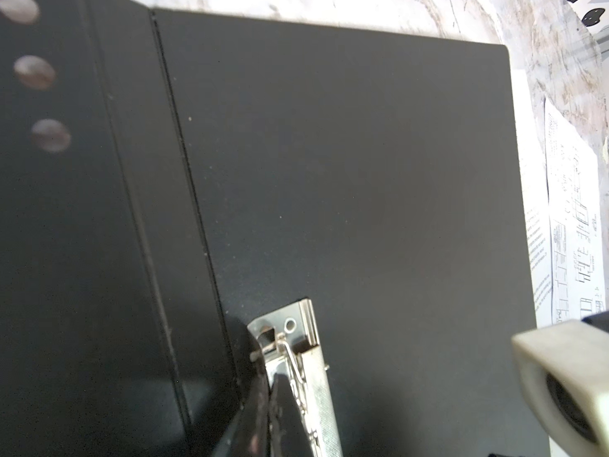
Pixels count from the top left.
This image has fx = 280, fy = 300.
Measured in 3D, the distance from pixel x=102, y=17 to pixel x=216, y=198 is 0.06 m.
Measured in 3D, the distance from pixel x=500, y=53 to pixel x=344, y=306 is 0.26 m.
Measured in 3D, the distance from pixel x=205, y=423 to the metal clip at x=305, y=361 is 0.04 m.
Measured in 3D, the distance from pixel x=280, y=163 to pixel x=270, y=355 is 0.07 m.
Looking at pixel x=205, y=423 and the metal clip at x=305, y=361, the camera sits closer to pixel x=205, y=423.
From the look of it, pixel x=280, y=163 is 0.11 m from the camera.
